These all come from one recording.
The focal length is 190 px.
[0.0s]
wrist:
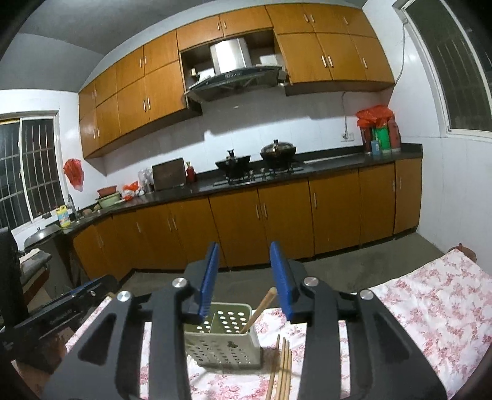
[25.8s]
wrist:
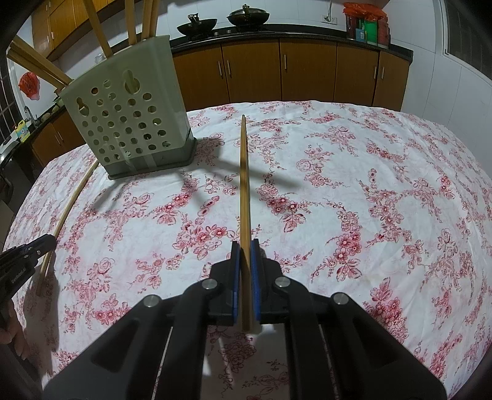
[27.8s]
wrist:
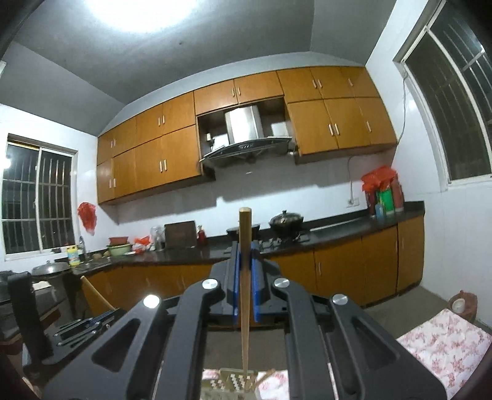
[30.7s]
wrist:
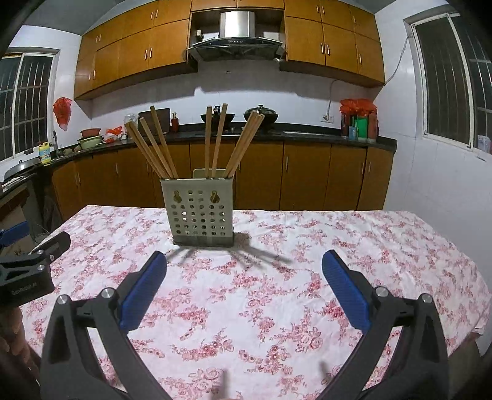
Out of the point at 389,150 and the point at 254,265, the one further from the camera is the point at 389,150.
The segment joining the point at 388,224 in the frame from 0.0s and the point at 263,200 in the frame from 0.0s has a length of 1.16 m.
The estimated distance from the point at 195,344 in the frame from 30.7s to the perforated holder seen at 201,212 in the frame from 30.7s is 0.23 m.
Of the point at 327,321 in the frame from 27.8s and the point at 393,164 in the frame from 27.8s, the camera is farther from the point at 393,164 in the frame from 27.8s.
